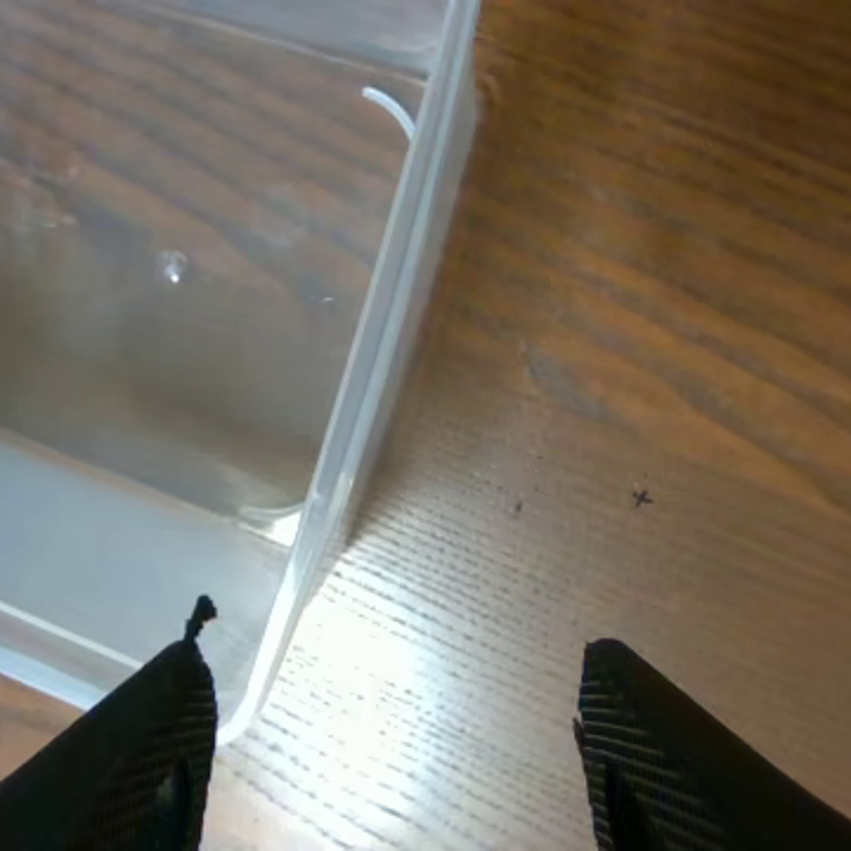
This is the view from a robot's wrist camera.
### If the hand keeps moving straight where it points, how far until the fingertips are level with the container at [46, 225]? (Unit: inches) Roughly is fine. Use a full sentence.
In the gripper's forward direction, the gap from the tips to the container at [46, 225] measures 8 in.

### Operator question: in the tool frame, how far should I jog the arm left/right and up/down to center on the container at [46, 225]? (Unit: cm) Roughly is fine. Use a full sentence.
Aligning the claw with the container at [46, 225] in the gripper's own frame takes 12 cm to the left and 2 cm up.

